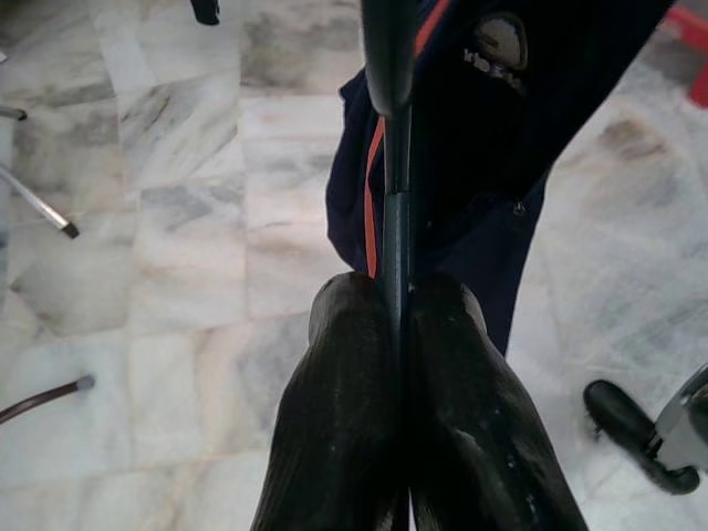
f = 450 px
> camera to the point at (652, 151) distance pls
90.1cm.
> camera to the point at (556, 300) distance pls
83.0cm.
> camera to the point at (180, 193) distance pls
101.0cm.
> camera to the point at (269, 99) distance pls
105.5cm.
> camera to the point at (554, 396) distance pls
76.3cm.
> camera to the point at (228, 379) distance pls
85.2cm.
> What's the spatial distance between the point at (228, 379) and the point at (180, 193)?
44.2cm.
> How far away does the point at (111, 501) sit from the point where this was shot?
81.3cm.
